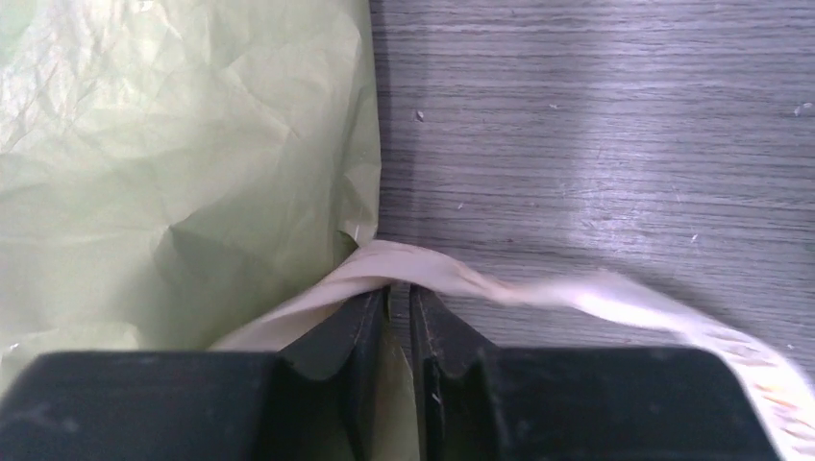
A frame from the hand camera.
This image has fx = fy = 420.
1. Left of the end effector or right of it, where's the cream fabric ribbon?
Aligning the TCP with the cream fabric ribbon requires a shift to the right.
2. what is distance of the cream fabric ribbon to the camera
The photo places the cream fabric ribbon at a depth of 0.15m.
